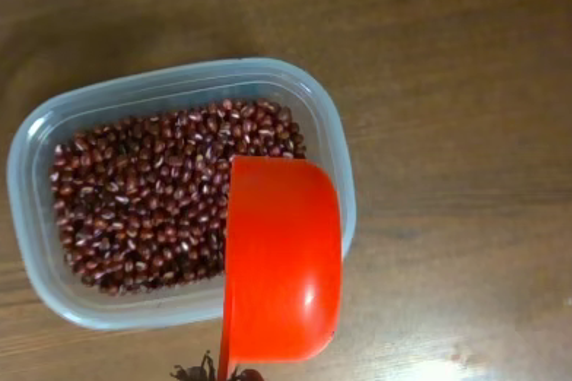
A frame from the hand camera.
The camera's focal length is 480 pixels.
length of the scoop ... 5 cm
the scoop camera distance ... 11 cm
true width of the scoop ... 3 cm
